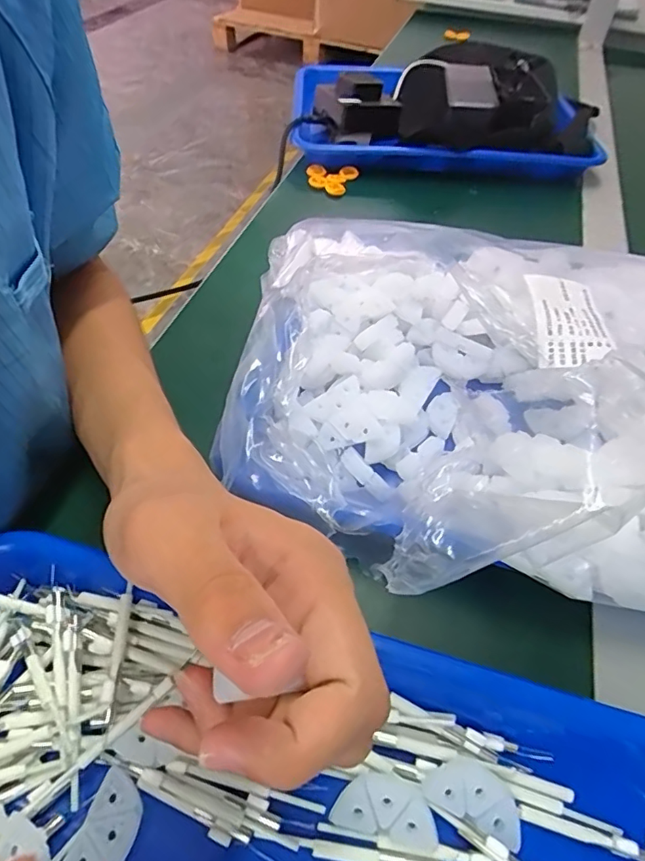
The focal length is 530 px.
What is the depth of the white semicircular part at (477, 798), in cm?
20.3
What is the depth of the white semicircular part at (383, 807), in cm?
20.0
